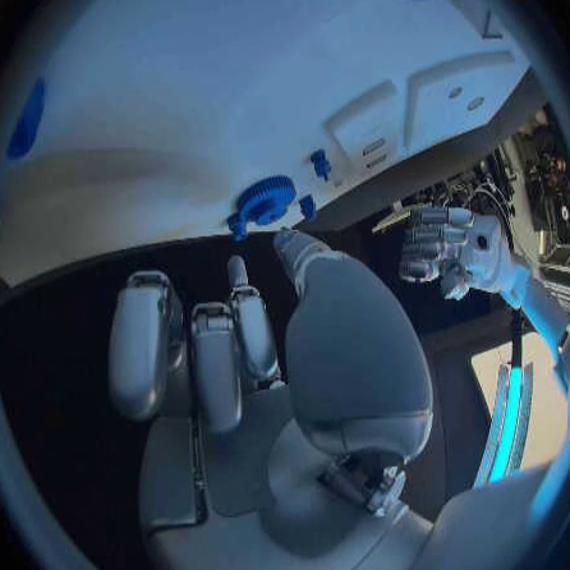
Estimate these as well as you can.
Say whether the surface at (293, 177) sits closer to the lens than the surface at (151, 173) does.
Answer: No
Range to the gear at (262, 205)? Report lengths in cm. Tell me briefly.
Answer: Looks like 14.8 cm.
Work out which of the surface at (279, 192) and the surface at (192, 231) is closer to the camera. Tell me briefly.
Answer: the surface at (279, 192)
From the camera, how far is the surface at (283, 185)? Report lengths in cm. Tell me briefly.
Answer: Roughly 13.9 cm.
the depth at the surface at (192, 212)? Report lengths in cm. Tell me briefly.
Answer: Depth: 13.2 cm.
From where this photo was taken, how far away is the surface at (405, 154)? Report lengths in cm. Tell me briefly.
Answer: I'd estimate 16.4 cm.
